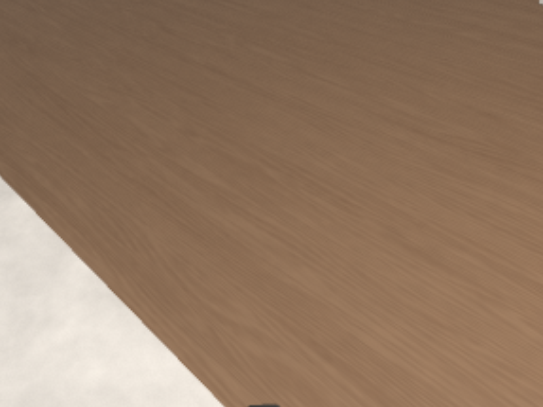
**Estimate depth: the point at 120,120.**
6 feet.

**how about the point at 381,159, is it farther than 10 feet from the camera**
No.

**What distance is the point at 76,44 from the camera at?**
8 feet.

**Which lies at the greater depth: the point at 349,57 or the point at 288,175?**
The point at 349,57.

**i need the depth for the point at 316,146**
6 feet.

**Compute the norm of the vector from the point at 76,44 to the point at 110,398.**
8 feet.

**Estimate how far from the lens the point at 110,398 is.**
1 foot.

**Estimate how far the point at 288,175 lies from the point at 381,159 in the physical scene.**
1 foot.

